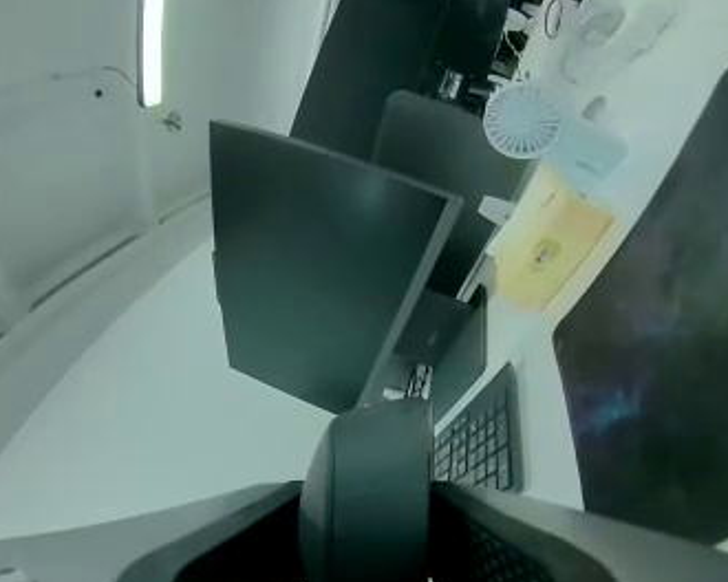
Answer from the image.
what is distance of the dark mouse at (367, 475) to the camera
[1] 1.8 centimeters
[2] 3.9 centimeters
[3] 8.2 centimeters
3
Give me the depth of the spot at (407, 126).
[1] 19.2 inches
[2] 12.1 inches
1
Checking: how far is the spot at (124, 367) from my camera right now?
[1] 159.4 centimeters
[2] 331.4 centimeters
1
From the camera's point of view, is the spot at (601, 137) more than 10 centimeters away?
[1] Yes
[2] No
1
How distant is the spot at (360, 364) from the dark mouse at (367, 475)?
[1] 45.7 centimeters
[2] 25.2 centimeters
1
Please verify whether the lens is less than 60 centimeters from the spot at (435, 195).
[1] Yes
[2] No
1
